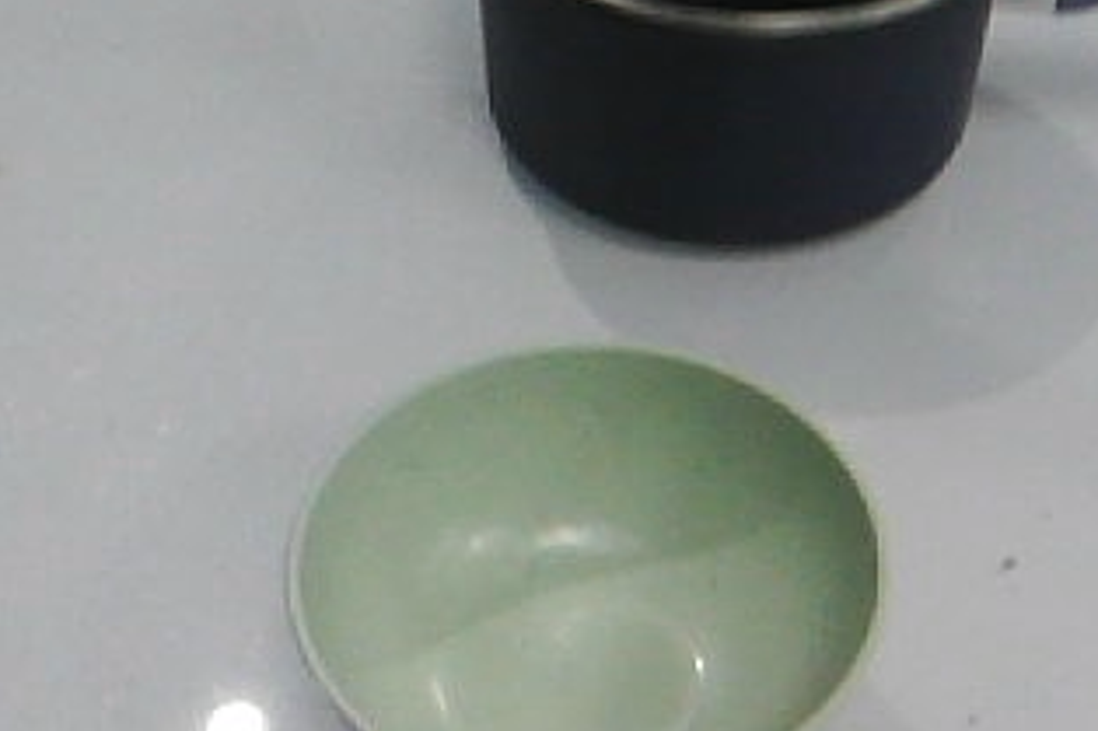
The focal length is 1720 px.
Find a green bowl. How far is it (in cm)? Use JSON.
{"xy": [585, 568], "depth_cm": 46.0}
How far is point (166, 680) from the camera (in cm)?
43.1
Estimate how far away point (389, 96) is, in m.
0.580
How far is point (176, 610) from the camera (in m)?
0.444
